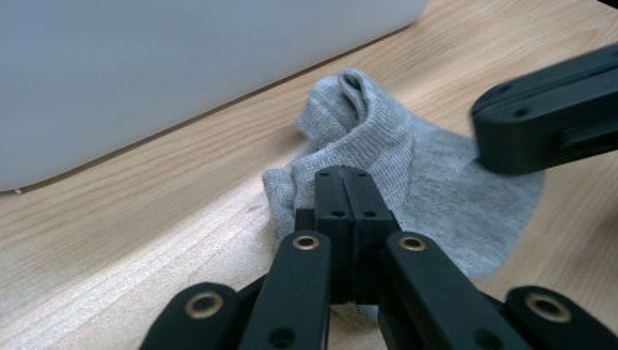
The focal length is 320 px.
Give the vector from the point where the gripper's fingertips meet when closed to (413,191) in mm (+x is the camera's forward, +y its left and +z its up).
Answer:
(3, -29, 1)

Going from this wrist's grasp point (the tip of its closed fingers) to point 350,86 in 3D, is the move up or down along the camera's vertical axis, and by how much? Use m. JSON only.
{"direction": "up", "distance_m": 0.040}

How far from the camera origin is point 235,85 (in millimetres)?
150

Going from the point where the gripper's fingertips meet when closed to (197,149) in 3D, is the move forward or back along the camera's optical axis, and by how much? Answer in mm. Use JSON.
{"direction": "forward", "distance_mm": 27}

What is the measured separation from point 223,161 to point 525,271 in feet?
0.439

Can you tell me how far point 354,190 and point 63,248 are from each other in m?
0.101

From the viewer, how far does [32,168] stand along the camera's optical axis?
111 millimetres

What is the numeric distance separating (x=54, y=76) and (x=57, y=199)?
0.157ft

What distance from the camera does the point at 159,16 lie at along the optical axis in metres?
0.103

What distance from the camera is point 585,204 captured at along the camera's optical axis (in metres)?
0.155

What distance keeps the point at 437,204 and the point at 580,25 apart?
0.306 m

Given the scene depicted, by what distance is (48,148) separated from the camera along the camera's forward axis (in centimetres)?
10.9

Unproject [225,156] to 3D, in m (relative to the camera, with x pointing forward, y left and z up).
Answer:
(0.140, 0.037, 0.008)

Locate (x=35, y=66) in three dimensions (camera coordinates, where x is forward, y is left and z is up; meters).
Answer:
(0.090, 0.078, 0.031)

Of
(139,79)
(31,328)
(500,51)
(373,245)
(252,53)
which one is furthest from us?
(500,51)

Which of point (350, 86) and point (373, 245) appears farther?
point (350, 86)

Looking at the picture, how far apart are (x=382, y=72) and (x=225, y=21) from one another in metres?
0.110

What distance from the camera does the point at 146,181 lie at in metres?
0.127

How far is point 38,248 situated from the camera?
0.348 feet

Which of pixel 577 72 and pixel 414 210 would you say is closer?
pixel 577 72

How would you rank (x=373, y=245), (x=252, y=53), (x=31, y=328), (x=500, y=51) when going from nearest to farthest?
(x=373, y=245) < (x=31, y=328) < (x=252, y=53) < (x=500, y=51)

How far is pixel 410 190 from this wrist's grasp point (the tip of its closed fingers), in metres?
0.028

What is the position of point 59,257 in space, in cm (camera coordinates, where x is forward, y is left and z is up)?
(10.5, 8.4, -2.8)

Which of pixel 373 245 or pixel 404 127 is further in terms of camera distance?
pixel 404 127

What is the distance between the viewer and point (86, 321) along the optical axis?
9.5 centimetres

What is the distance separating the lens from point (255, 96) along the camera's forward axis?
16.7 centimetres

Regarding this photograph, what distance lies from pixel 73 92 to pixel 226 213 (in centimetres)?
6.5
